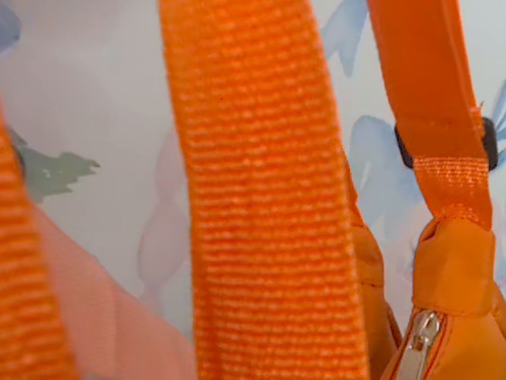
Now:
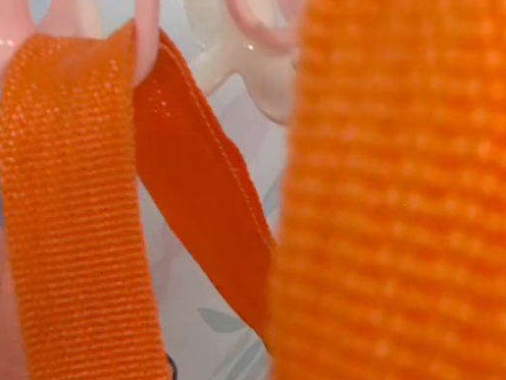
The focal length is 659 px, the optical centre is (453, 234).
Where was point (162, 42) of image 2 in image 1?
out of view
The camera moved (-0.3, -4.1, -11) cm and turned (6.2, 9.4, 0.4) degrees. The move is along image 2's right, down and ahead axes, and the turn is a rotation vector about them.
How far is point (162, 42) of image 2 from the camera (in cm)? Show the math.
Match in image 1: out of view, so can't triangulate
Estimated depth ≈ 14.7 cm
